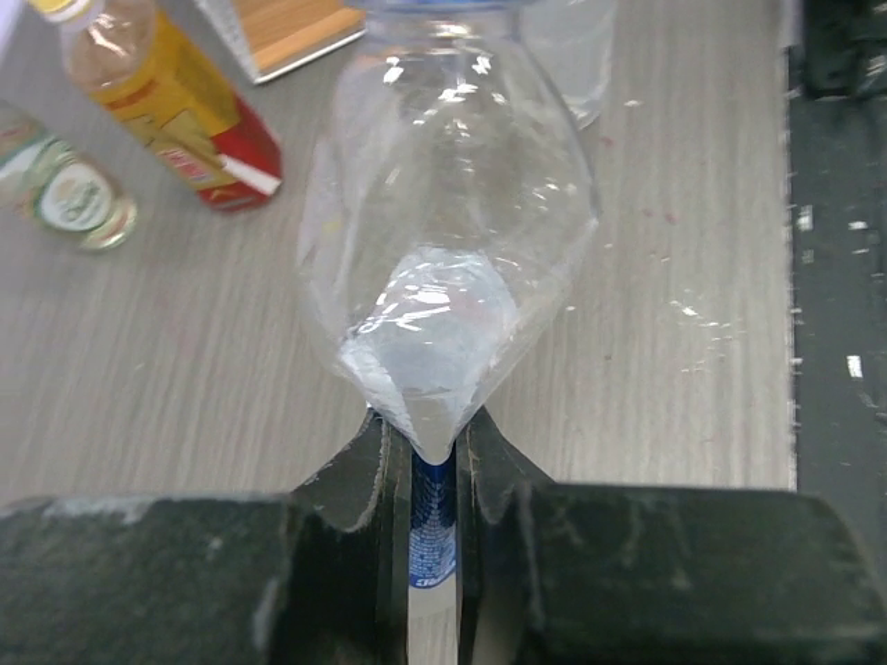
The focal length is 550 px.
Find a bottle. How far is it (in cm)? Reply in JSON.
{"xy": [128, 56], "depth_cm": 28.8}
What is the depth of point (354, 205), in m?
0.093
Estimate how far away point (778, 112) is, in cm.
35.7
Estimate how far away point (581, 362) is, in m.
0.336
